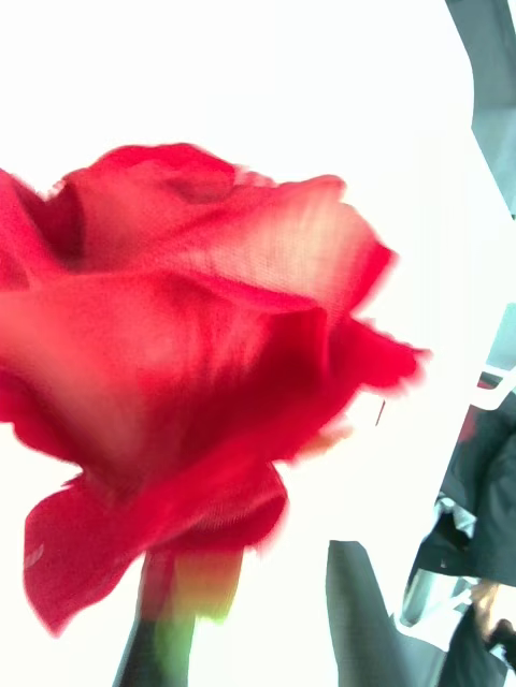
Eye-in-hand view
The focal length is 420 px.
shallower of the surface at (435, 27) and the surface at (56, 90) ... the surface at (56, 90)
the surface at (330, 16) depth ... 0.217 metres
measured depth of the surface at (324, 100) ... 0.229 metres
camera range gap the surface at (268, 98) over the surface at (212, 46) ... 0.027 metres
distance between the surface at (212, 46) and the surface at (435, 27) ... 0.202 metres
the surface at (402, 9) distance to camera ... 0.256 metres
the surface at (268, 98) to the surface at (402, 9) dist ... 0.133 metres
